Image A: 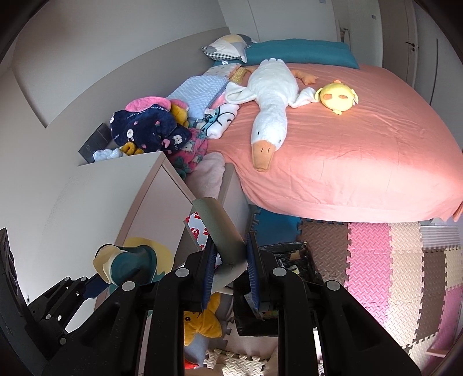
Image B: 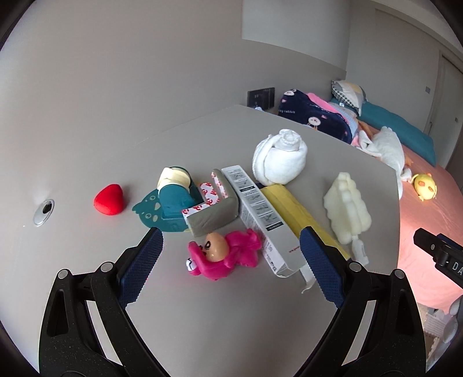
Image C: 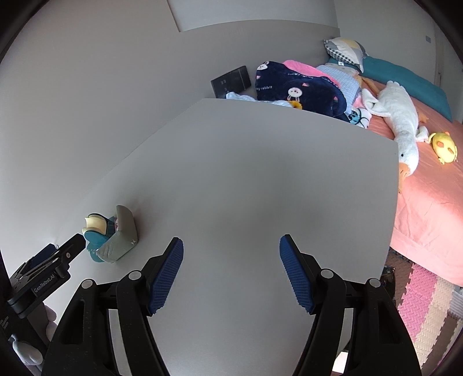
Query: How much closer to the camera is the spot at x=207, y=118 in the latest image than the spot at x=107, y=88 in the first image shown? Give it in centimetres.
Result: 17.7 cm
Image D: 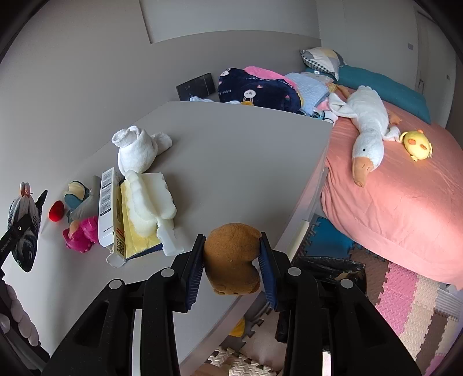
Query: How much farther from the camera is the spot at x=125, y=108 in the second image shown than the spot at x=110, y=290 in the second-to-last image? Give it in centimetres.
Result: 21.7 cm
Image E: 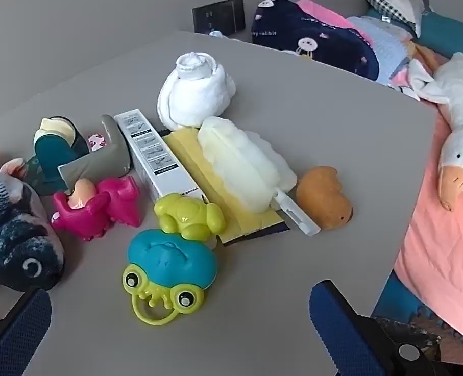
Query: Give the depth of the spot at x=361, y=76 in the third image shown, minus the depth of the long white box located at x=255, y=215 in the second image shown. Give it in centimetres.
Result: 76.6 cm
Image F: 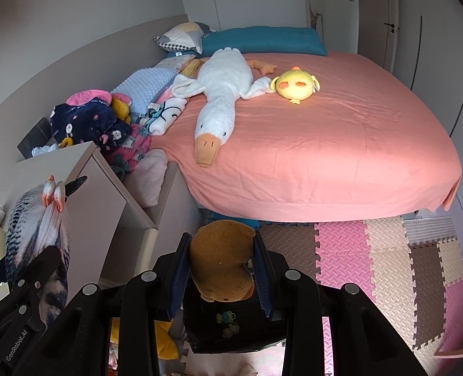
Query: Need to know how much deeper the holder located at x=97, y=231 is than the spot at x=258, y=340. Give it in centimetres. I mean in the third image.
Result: 7.4 cm
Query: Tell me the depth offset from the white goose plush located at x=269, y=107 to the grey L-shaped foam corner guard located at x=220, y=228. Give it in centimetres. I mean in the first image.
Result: -53.6 cm
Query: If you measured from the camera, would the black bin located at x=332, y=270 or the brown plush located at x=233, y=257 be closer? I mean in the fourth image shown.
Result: the brown plush
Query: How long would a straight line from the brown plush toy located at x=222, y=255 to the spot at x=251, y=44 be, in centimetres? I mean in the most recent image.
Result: 177.2 cm
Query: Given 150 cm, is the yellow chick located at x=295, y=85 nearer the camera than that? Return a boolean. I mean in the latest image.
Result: true
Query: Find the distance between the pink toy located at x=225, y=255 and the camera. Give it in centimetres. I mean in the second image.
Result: 13.4 cm
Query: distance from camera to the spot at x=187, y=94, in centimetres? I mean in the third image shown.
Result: 41.5 cm
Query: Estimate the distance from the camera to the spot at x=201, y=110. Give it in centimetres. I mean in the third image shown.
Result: 40.5 cm
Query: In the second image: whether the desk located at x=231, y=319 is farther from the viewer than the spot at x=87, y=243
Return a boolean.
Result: false
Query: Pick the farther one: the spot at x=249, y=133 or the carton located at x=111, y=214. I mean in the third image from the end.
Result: the spot at x=249, y=133
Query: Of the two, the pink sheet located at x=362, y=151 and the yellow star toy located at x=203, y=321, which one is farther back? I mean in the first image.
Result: the yellow star toy
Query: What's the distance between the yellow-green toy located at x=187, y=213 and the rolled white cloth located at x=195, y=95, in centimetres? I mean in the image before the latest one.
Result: 12.1 cm
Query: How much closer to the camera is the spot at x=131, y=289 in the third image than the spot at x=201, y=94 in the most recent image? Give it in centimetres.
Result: 85.5 cm
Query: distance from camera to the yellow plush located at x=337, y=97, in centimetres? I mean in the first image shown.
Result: 63.3 cm
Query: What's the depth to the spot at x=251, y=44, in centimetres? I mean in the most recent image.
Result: 136.2 cm
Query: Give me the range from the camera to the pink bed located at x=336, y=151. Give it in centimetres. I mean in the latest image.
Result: 63.6 cm
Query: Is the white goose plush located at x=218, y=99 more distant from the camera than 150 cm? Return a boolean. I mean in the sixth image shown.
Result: false
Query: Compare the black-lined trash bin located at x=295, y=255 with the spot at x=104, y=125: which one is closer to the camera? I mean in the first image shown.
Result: the spot at x=104, y=125
